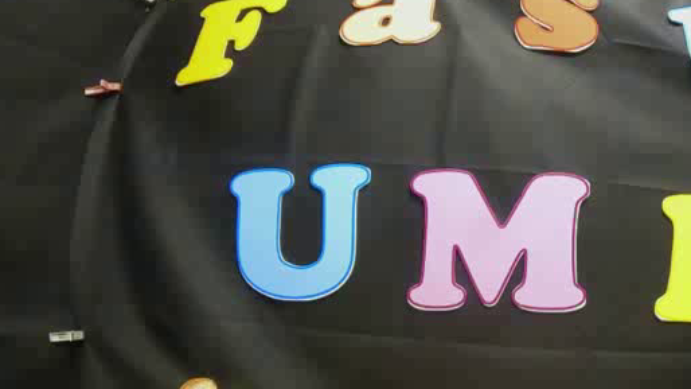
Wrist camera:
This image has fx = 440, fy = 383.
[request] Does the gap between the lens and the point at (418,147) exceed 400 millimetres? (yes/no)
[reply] Yes
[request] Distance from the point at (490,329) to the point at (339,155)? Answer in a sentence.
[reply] That's roughly 507 millimetres.
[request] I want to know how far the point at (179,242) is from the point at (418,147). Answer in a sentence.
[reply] They're about 612 millimetres apart.
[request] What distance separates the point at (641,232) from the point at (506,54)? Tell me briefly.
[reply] Somewhere around 525 millimetres.
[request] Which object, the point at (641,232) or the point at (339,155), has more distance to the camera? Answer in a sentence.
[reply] That's the point at (339,155).
